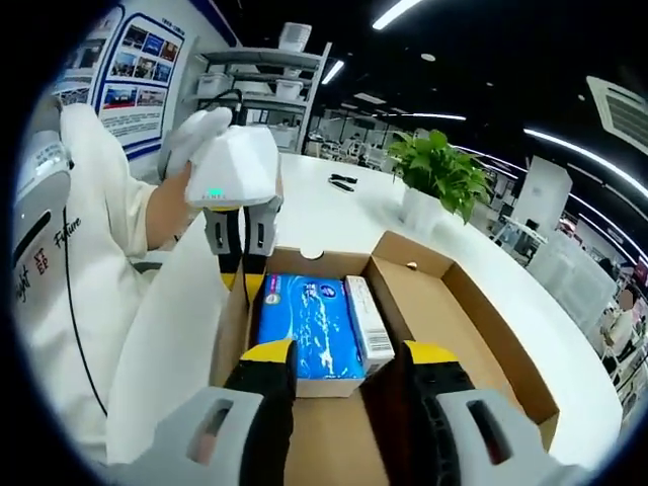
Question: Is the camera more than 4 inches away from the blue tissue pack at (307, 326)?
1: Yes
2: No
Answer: 1

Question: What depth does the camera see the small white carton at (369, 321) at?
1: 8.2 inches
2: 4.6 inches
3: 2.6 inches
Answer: 1

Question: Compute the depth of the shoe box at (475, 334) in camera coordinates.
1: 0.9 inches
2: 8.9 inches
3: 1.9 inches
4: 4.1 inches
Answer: 2

